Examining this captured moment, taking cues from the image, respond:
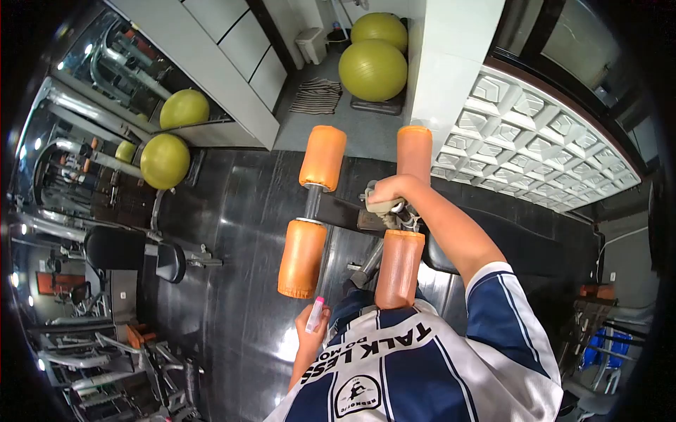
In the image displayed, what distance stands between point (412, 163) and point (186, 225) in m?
1.975

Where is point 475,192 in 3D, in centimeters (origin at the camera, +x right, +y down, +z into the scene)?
(102.1, -21.7, 133.6)

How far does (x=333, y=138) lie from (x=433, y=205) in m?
0.427

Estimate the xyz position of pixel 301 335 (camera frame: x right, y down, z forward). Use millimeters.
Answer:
(-82, 269, 457)

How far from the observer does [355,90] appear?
1.276 meters

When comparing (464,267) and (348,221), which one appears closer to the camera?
(464,267)

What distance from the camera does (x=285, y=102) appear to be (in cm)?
171.0

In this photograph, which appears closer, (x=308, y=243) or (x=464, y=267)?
(x=464, y=267)

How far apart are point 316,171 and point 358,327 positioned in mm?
470

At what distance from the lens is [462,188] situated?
1.356 metres

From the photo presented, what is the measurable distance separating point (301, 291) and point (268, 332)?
1089 mm

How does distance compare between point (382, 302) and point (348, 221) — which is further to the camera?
point (348, 221)

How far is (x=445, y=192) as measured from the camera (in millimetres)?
1405

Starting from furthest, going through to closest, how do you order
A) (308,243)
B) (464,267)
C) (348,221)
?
(348,221) > (308,243) > (464,267)

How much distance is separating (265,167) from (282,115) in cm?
52.0

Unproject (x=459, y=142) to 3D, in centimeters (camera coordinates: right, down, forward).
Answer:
(61.5, -39.6, 89.7)

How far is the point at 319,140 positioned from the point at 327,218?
25.6cm

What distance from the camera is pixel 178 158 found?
1428 mm

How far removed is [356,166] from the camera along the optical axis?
4.975 feet

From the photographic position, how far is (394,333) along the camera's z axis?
326mm

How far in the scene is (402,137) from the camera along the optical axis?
66.6 centimetres

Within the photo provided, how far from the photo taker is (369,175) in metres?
1.507

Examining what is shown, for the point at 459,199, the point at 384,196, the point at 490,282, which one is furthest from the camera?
the point at 459,199
